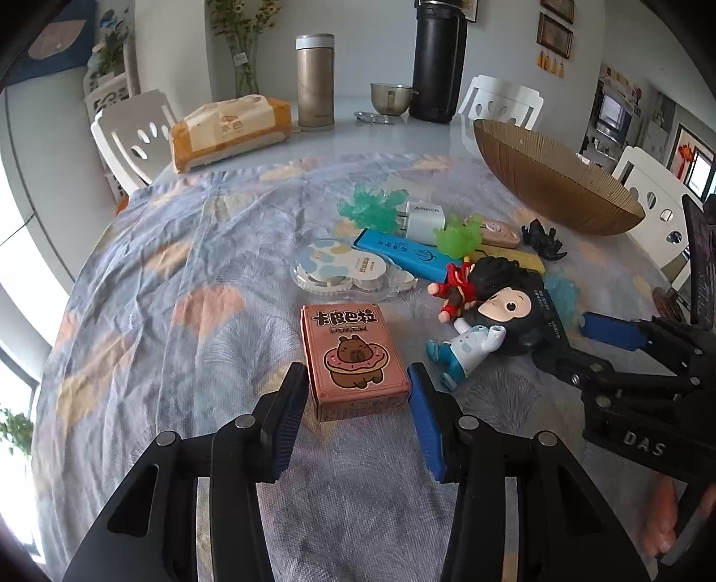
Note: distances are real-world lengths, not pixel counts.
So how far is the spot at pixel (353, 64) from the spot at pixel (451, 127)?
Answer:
Looks like 53.1 cm.
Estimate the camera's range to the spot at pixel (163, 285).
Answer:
Its depth is about 17.2 cm.
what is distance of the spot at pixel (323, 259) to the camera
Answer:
Somewhere near 17.2 cm.
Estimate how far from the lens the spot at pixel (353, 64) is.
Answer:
It's about 72.2 cm away.
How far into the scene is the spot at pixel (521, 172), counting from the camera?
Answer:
About 21.7 cm from the camera.
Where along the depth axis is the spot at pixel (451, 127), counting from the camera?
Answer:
Maybe 52.9 cm.
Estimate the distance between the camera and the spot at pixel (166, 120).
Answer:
51.2 cm or so.
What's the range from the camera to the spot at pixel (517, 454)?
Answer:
Its depth is about 6.2 cm.
